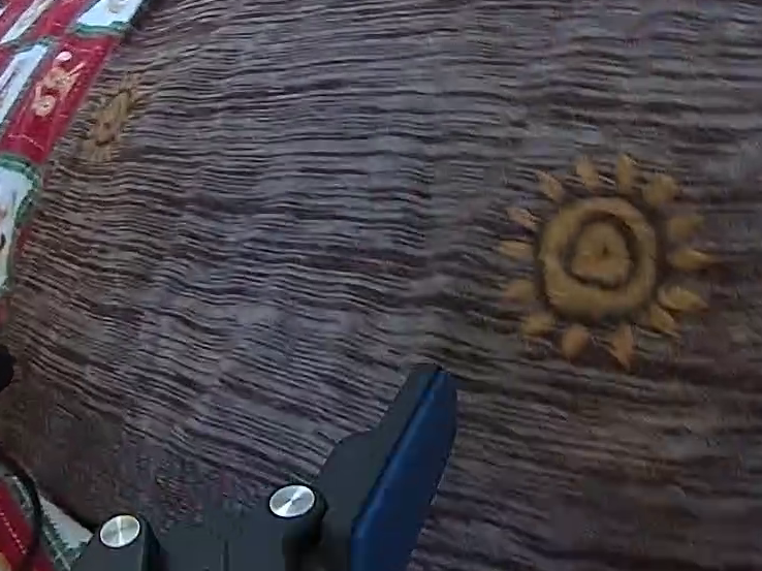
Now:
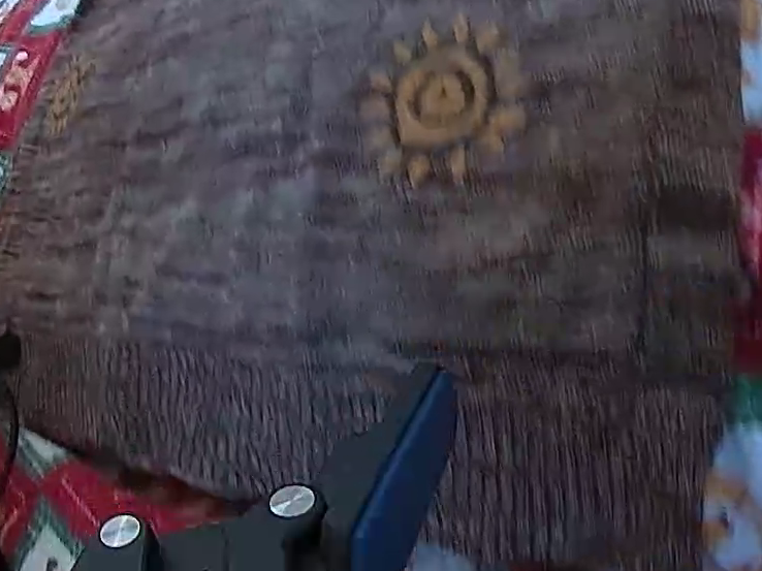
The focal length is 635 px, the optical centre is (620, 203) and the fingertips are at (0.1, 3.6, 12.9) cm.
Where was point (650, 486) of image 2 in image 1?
out of view
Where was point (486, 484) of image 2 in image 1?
out of view
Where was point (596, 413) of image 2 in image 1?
out of view
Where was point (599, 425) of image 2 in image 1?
out of view
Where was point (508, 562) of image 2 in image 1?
out of view
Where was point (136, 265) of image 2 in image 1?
[193, 362]
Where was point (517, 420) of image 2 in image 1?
out of view
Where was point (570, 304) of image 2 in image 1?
[751, 524]
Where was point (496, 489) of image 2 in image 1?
out of view
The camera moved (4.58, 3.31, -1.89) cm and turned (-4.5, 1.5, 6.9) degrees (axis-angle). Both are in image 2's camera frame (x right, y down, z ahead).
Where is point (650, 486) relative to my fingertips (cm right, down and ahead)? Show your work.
In image 1: out of view, so can't triangulate
Depth by eye ≈ 13.9 cm
Right of the camera ≈ 0.7 cm
Down from the camera ≈ 6.7 cm
From the fingertips = (right, down, depth) − fingertips = (0.7, 6.7, 13.9) − (0.1, 3.6, 12.9) = (0.6, 3.1, 1.0) cm
Between the fingers? no
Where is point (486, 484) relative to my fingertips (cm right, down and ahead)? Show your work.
In image 1: out of view, so can't triangulate
Depth by eye ≈ 14.8 cm
Right of the camera ≈ -3.4 cm
Down from the camera ≈ 7.2 cm
From the fingertips = (right, down, depth) − fingertips = (-3.4, 7.2, 14.8) − (0.1, 3.6, 12.9) = (-3.5, 3.6, 1.9) cm
Between the fingers? no
